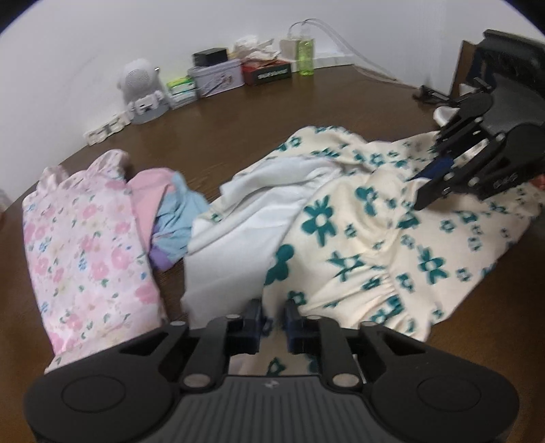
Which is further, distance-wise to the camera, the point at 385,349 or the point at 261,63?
the point at 261,63

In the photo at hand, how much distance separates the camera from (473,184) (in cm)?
15.3

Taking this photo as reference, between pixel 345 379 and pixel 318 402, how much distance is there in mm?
12

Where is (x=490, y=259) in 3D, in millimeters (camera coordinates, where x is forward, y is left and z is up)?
(172, -199, -10)

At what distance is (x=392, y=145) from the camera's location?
0.868 ft

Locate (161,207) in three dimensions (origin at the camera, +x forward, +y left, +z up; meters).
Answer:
(0.209, 0.098, 0.036)

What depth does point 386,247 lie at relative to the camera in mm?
188

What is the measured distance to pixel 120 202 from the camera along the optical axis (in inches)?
7.65

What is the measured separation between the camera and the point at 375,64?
66.2 cm

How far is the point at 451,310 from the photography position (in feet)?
0.519

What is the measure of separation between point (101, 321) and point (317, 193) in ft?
0.645

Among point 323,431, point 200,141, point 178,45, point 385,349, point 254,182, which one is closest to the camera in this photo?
point 323,431

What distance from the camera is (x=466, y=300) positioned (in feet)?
0.567

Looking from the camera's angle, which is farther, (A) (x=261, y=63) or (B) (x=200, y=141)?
(A) (x=261, y=63)

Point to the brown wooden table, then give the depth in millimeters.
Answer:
(238, 136), 331 millimeters

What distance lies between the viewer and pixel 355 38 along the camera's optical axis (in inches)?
21.81

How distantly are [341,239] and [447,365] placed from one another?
129 millimetres

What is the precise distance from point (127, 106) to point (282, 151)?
0.373 m
